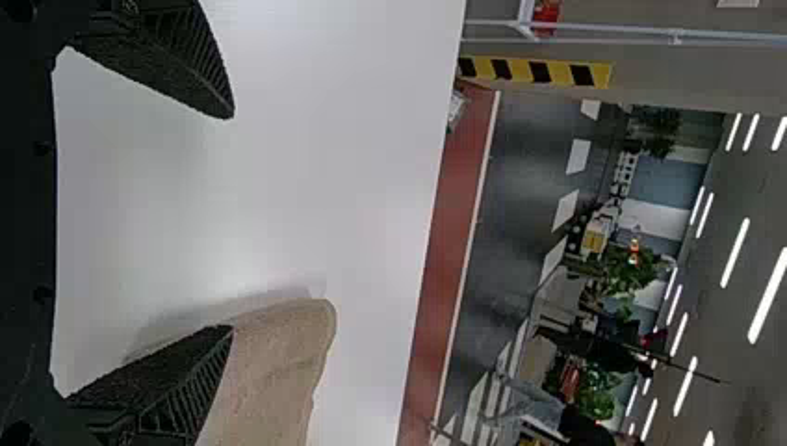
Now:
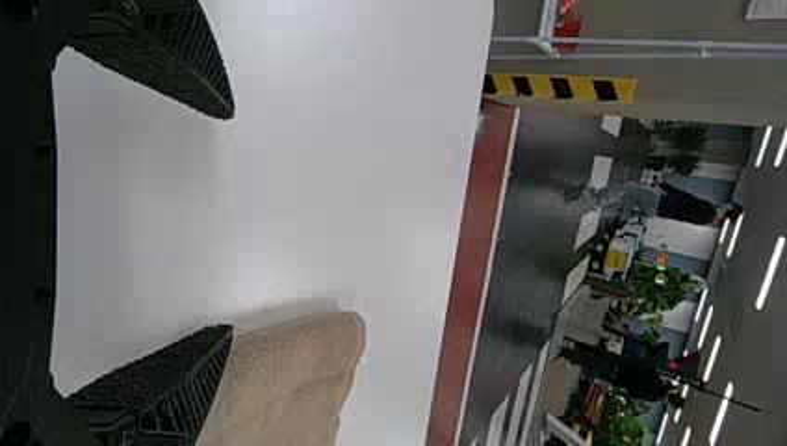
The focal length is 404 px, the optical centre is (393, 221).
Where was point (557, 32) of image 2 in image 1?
[536, 16]
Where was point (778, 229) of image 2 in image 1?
[743, 212]
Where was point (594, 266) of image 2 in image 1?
[571, 247]
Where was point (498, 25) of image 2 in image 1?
[474, 10]
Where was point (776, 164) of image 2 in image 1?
[745, 149]
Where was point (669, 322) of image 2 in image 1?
[640, 300]
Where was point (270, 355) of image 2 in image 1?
[240, 344]
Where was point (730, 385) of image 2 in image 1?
[694, 359]
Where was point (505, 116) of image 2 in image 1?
[485, 99]
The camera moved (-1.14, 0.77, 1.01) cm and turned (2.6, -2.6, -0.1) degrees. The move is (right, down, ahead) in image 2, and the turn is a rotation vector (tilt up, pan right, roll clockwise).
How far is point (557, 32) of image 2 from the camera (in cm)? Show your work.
Same point in image 1: (536, 16)
Lens distortion: small
Without the rotation = (536, 16) rotated by (-2.6, 2.6, 0.1) degrees = (554, 36)
Shift in y = 36 - 32 = 4 px, too small to triangulate
Estimated depth: about 168.4 cm
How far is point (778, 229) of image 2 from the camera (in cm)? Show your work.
Same point in image 1: (743, 212)
Lens distortion: small
Without the rotation = (743, 212) rotated by (-2.6, 2.6, 0.1) degrees = (776, 231)
Shift in x = 776 - 778 = -2 px, too small to triangulate
Estimated depth: about 676.9 cm
